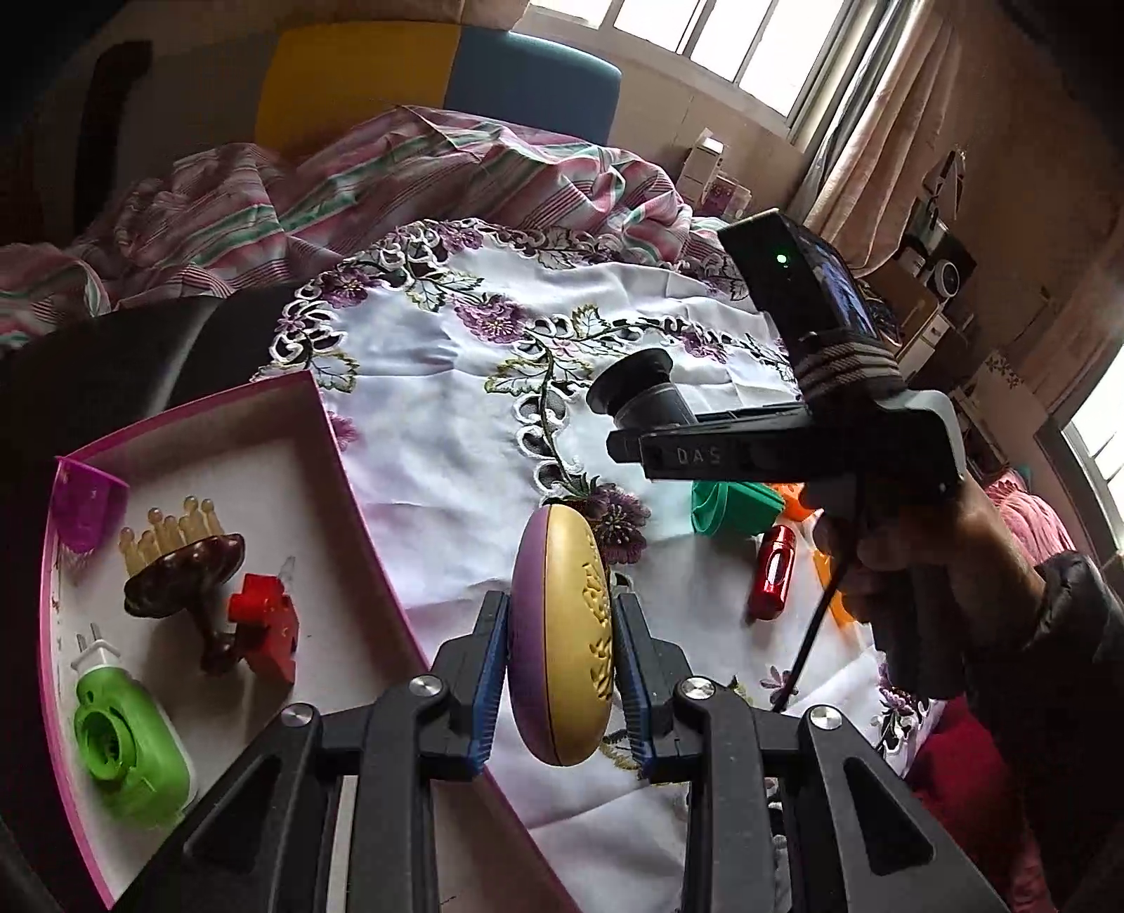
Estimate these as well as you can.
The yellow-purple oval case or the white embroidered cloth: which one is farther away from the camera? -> the white embroidered cloth
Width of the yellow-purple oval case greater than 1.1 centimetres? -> yes
